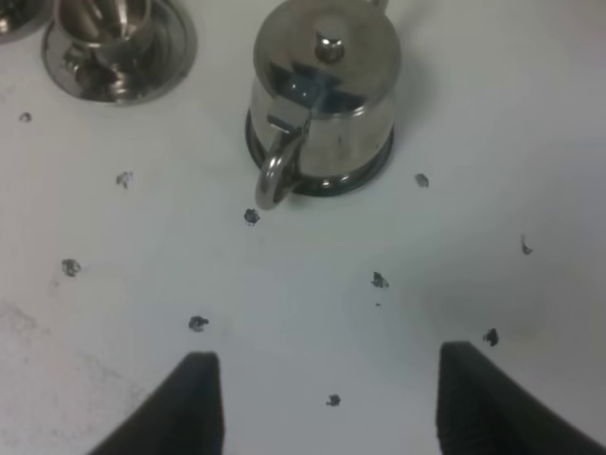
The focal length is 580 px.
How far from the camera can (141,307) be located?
1.088 ft

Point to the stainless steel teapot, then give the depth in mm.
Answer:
[327,90], 274 mm

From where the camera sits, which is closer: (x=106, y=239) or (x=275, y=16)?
(x=275, y=16)

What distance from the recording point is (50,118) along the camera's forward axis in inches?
14.48

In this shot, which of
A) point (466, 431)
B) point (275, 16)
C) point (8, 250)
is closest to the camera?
point (466, 431)

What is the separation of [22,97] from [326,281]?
227 mm

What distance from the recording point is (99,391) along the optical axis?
0.317 m

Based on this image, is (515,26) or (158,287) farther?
(515,26)

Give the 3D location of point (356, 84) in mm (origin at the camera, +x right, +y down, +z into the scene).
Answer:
(24, -69, 277)

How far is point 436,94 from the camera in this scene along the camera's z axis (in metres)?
0.382

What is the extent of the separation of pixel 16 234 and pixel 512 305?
294 mm

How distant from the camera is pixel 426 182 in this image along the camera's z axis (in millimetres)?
361

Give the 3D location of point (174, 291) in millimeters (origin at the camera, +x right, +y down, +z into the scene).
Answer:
(-76, 36, 335)

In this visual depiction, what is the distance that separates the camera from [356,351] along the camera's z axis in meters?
0.328

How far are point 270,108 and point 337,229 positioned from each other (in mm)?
103

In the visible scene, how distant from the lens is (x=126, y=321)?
0.329 m

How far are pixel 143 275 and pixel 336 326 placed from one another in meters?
0.116

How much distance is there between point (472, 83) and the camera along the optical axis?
0.385 meters
